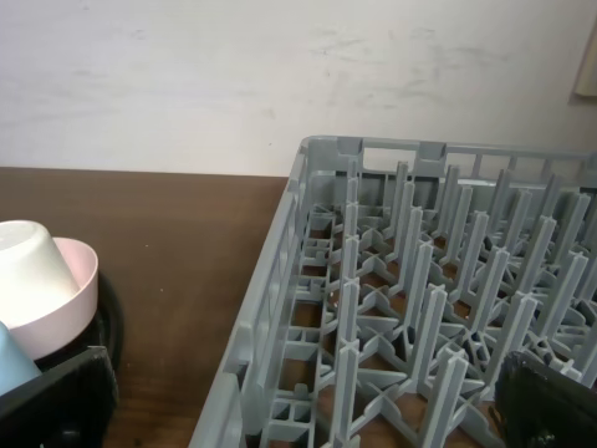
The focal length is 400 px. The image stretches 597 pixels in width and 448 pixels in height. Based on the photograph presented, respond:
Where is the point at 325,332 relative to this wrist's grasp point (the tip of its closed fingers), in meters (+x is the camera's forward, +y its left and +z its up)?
(0.221, -0.020, -0.051)

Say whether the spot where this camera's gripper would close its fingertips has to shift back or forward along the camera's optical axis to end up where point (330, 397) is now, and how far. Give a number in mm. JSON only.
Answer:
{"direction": "forward", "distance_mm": 170}

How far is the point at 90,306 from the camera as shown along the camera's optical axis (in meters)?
0.32

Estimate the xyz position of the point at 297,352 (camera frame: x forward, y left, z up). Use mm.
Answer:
(305, 0, -97)

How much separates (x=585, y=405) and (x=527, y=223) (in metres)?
0.43

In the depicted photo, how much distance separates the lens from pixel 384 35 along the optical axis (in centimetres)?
52.0

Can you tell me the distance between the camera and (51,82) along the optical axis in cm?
57.8

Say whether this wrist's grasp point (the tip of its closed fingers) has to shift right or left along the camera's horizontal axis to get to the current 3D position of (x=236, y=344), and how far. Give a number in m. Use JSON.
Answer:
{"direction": "left", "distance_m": 0.032}

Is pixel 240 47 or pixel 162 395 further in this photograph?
pixel 240 47

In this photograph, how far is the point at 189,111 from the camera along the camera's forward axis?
58.4 centimetres

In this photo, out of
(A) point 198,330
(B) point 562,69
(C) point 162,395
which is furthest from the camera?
(B) point 562,69

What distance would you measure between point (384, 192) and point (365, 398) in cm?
26.7

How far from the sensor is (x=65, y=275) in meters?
0.32

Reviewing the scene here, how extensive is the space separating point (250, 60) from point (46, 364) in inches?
16.73

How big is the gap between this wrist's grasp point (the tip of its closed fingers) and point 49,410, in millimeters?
51

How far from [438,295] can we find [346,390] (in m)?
0.08

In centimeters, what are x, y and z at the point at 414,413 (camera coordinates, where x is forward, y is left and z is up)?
(26.5, -7.7, -12.5)

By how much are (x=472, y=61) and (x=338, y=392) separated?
1.581 ft

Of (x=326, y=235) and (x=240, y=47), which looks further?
(x=240, y=47)

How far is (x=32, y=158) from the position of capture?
63.8 centimetres

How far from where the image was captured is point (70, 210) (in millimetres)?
521

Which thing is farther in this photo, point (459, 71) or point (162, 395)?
point (459, 71)

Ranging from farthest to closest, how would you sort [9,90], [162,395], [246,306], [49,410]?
[9,90] → [162,395] → [246,306] → [49,410]

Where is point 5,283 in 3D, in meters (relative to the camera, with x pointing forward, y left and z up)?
(0.292, 0.211, -0.043)

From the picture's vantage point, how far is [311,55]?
0.54 m

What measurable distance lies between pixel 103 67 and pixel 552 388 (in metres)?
0.64

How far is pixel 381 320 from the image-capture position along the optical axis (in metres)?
0.33
